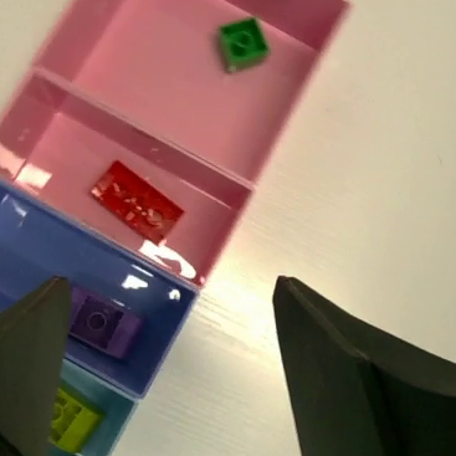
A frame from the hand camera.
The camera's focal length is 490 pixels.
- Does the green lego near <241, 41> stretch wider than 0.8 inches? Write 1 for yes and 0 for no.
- 1
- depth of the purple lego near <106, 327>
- About 345 millimetres.
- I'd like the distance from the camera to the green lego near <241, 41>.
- Roughly 384 millimetres.
